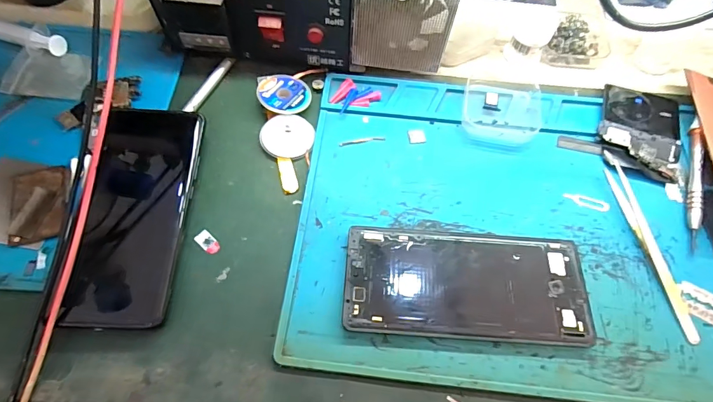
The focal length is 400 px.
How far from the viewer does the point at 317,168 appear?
0.318 meters

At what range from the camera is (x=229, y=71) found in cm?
36.3

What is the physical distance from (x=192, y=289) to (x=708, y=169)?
397 millimetres

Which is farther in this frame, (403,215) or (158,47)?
(158,47)

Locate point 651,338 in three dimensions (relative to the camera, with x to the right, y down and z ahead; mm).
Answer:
(195, 91, 263)

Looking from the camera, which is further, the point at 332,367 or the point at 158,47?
the point at 158,47

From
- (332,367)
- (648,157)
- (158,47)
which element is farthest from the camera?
(158,47)

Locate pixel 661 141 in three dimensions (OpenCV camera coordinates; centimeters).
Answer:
(25.3, -4.9, 33.0)

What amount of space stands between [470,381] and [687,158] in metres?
0.260

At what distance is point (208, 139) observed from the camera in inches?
13.04

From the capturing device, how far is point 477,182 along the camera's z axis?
31.6 cm

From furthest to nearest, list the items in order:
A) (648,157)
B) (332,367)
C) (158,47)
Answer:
1. (158,47)
2. (648,157)
3. (332,367)

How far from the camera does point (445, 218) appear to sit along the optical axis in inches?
11.88

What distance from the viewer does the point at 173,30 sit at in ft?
1.098

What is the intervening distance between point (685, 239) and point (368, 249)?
0.236 m

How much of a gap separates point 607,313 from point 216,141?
1.049 feet

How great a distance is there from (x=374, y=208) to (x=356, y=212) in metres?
0.014

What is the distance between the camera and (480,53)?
1.260 ft

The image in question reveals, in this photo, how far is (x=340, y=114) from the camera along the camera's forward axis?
0.343m

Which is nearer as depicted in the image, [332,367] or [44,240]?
[332,367]

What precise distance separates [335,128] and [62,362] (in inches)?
9.78

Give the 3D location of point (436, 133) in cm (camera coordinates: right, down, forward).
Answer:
(6.8, -5.7, 33.7)

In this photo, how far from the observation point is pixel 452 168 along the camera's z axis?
1.053 ft
